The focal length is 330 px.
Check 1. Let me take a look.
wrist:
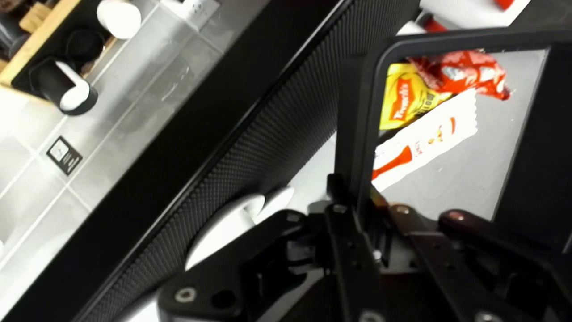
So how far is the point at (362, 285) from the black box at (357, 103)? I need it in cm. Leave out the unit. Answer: 7.7
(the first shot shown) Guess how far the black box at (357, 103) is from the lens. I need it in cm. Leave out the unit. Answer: 13.3
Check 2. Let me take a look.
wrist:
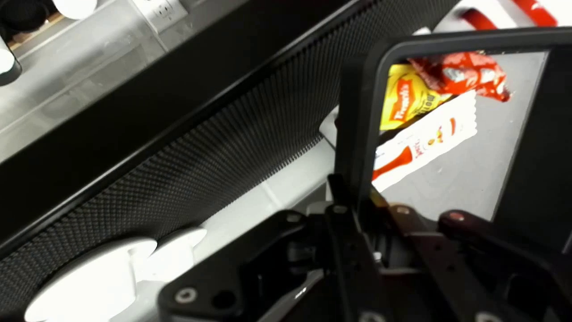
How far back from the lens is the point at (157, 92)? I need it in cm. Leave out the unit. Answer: 22.2
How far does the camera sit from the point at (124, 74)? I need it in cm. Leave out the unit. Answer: 58.2
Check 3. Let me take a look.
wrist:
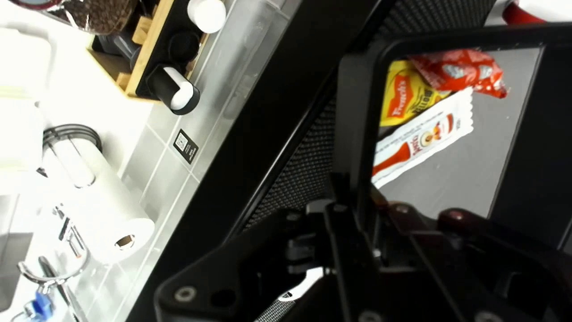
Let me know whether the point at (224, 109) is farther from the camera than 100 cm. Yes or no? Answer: No.
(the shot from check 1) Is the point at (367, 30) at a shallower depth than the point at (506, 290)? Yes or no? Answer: No.
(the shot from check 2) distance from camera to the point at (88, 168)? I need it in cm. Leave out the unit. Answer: 21.3
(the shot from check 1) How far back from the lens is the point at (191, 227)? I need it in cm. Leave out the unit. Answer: 30.5
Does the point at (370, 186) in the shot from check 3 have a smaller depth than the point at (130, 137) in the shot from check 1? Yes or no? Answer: Yes.
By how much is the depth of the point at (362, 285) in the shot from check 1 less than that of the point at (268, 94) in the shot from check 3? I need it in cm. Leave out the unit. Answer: 15.2
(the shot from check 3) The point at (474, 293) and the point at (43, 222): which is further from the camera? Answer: point at (43, 222)
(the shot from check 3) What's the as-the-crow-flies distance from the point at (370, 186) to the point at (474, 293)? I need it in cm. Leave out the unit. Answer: 6.6
